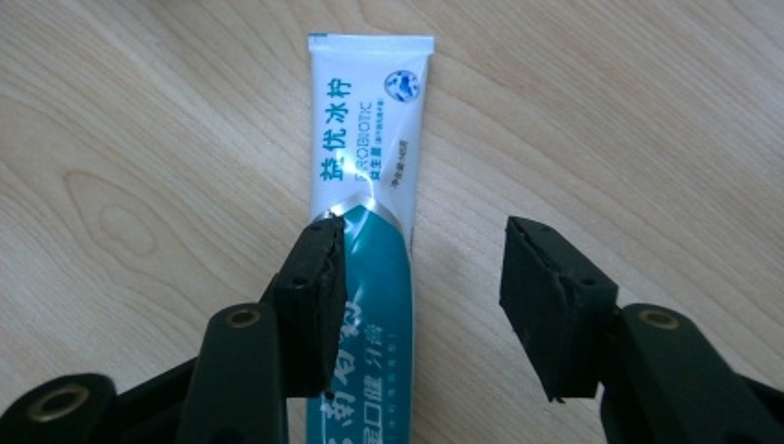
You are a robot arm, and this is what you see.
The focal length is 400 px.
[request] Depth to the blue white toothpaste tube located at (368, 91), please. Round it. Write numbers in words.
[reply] Fourteen centimetres.
